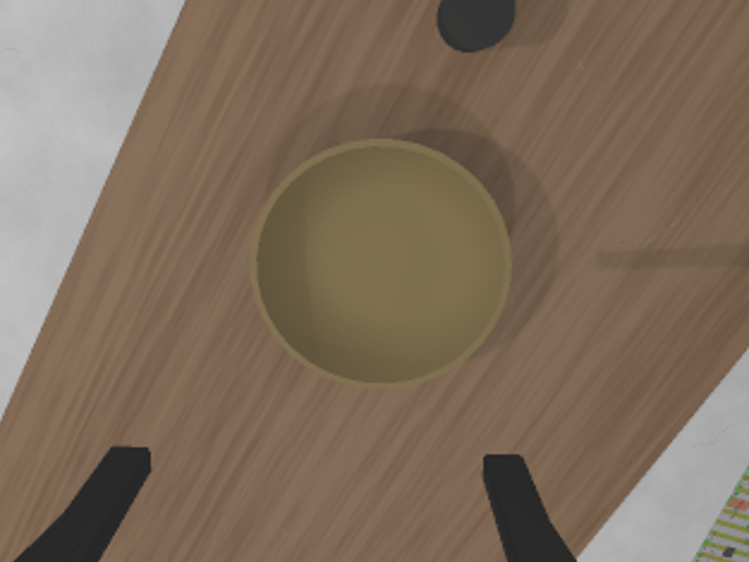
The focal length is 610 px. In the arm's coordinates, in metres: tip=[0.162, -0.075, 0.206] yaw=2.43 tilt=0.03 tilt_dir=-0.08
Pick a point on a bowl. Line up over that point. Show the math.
Bowl: at (381, 264)
Going straight down, the gripper lands at: (349, 274)
Error right in the picture ≈ 0.015 m
Error up in the picture ≈ 0.006 m
Picture right, in the arm's axes = (cos(yaw), sin(yaw)) = (cos(2.43), sin(2.43)) = (-0.757, 0.653)
Picture up, in the arm's axes = (-sin(yaw), cos(yaw)) = (-0.653, -0.757)
Move = error right · picture right + error up · picture up = 0.015 · (-0.757, 0.653) + 0.006 · (-0.653, -0.757) = (-0.015, 0.005) m
Target = tip + move = (0.162, -0.075) + (-0.015, 0.005) = (0.147, -0.070) m
Length of the move = √((-0.015)² + 0.005²) = 0.016 m
Lined up to begin with (within 0.02 m)? 0.016 < 0.02, so yes
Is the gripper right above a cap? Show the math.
Cap: at (477, 13)
Going straight down, the gripper lands at: (349, 274)
Error right in the picture ≈ 0.048 m
Error up in the picture ≈ 0.113 m
Picture right, in the arm's axes = (cos(yaw), sin(yaw)) = (cos(2.43), sin(2.43)) = (-0.757, 0.653)
Picture up, in the arm's axes = (-sin(yaw), cos(yaw)) = (-0.653, -0.757)
Move = error right · picture right + error up · picture up = 0.048 · (-0.757, 0.653) + 0.113 · (-0.653, -0.757) = (-0.110, -0.054) m
Target = tip + move = (0.162, -0.075) + (-0.110, -0.054) = (0.052, -0.129) m
Length of the move = √((-0.110)² + (-0.054)²) = 0.123 m
Lined up (within 0.02 m)? 0.123 ≥ 0.02, so no
